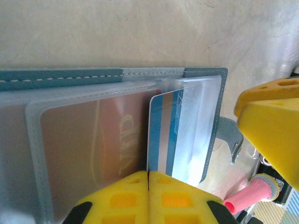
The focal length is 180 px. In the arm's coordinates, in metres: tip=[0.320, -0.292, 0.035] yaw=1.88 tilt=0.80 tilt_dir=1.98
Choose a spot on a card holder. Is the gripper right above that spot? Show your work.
Card holder: pixel (60, 77)
Where the gripper would land: (138, 175)
Offset right in the picture ~ -0.030 m
Offset up in the picture ~ 0.056 m
Picture right, in the arm's axes = (cos(yaw), sin(yaw)) = (cos(1.88), sin(1.88)) = (-0.304, 0.953)
Picture up, in the arm's axes = (-sin(yaw), cos(yaw)) = (-0.953, -0.304)
Move = offset right * picture right + offset up * picture up = -0.030 * (-0.304, 0.953) + 0.056 * (-0.953, -0.304) = (-0.044, -0.046) m
New position = tip + move = (0.320, -0.292) + (-0.044, -0.046) = (0.276, -0.338) m
Distance to move = sqrt((-0.044)**2 + (-0.046)**2) = 0.064 m
Lined up (within 0.02 m)? 0.064 >= 0.02, so no
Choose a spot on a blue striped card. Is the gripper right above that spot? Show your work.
Blue striped card: pixel (163, 135)
Where the gripper would land: (138, 175)
Offset right in the picture ~ 0.016 m
Offset up in the picture ~ 0.018 m
Picture right, in the arm's axes = (cos(yaw), sin(yaw)) = (cos(1.88), sin(1.88)) = (-0.304, 0.953)
Picture up, in the arm's axes = (-sin(yaw), cos(yaw)) = (-0.953, -0.304)
Move = offset right * picture right + offset up * picture up = 0.016 * (-0.304, 0.953) + 0.018 * (-0.953, -0.304) = (-0.022, 0.010) m
New position = tip + move = (0.320, -0.292) + (-0.022, 0.010) = (0.298, -0.282) m
Distance to move = sqrt((-0.022)**2 + 0.010**2) = 0.024 m
Lined up (within 0.02 m)? 0.024 >= 0.02, so no
